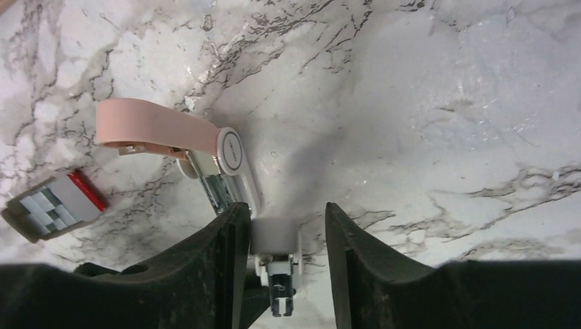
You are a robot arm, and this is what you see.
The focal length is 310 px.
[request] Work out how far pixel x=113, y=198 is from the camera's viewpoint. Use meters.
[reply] 0.227 meters.
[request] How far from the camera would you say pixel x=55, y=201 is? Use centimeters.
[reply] 22.5 centimeters, roughly.
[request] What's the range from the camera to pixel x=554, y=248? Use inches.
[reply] Estimated at 6.4 inches.
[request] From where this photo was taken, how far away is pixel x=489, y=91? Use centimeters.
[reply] Close to 13.7 centimeters.
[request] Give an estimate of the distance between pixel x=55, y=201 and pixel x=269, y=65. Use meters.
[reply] Roughly 0.189 meters in a straight line.
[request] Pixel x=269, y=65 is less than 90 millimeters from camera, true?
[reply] no
